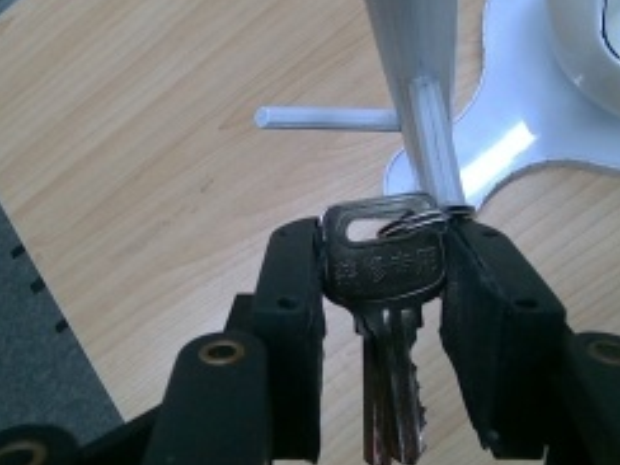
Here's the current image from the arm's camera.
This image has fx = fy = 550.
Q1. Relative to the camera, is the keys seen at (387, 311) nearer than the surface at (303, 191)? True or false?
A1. True.

